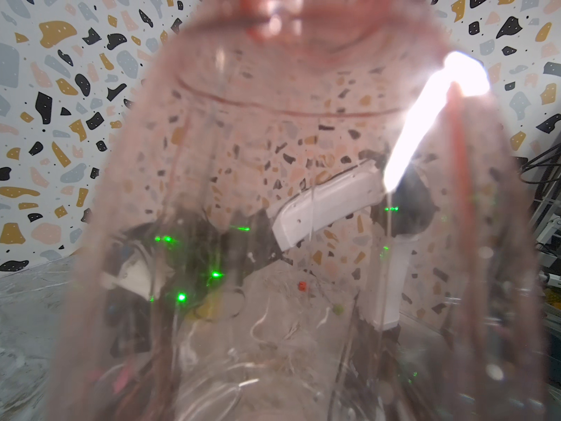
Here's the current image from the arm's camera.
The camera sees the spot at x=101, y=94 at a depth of 59.0 cm.
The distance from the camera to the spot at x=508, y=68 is 56.4 cm.
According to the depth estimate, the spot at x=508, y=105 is 57.6 cm from the camera.
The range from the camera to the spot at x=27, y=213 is 52.5 cm.
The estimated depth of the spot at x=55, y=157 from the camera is 54.4 cm.
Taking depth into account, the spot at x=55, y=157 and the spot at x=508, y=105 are 107.8 cm apart.
